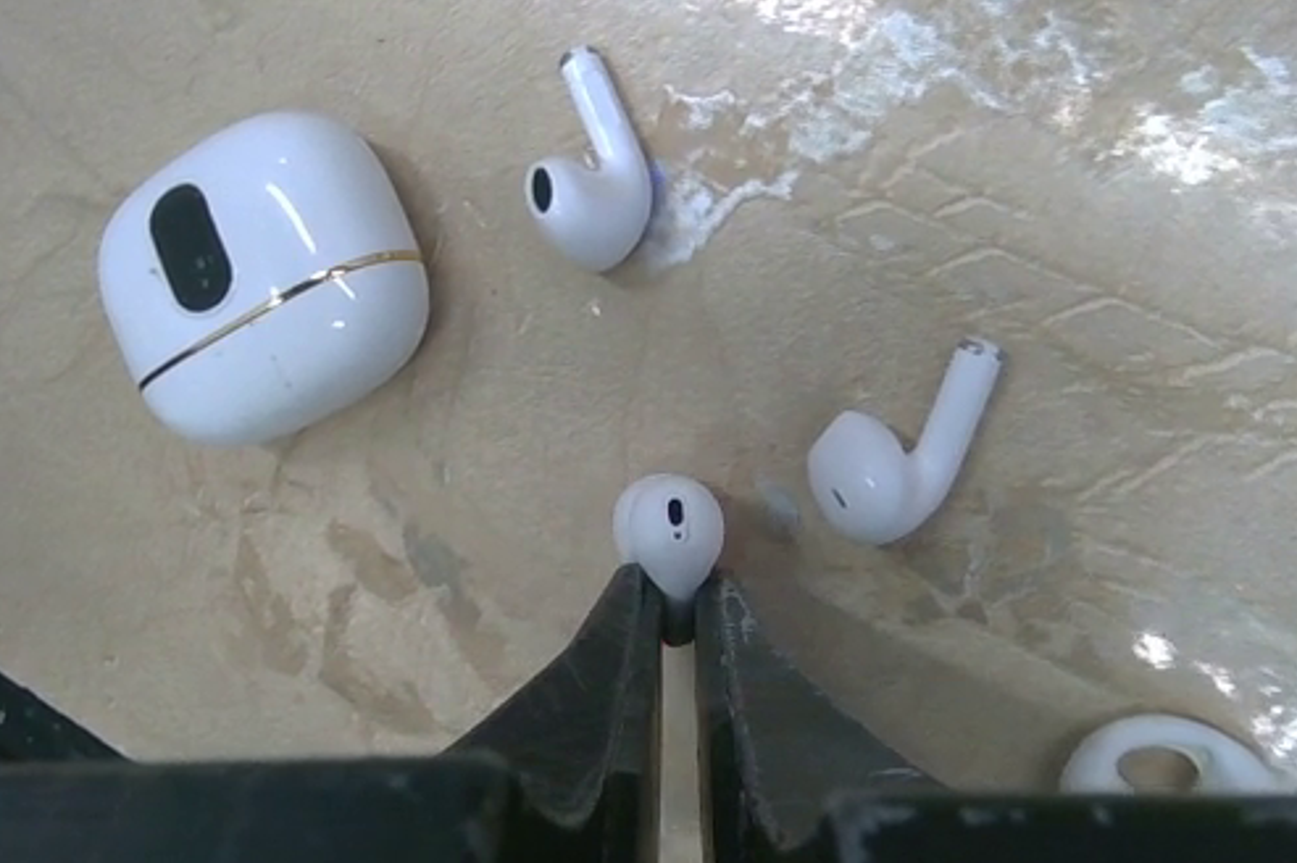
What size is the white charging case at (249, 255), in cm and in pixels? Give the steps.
Actual size: about 4.3 cm
Opposite edges: (195, 147), (328, 413)
Size in pixels = sqrt((328 - 195)^2 + (413 - 147)^2) = 297 px
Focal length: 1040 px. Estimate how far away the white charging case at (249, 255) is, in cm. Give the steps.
Depth = focal length * actual size / size in pixels = 1040 * 4.3 / 297 = 15.1 cm
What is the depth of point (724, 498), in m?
0.156
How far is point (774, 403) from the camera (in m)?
0.151
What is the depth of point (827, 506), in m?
0.140
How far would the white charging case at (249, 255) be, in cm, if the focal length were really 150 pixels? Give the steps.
Depth = focal length * actual size / size in pixels = 150 * 4.3 / 297 = 2.2 cm
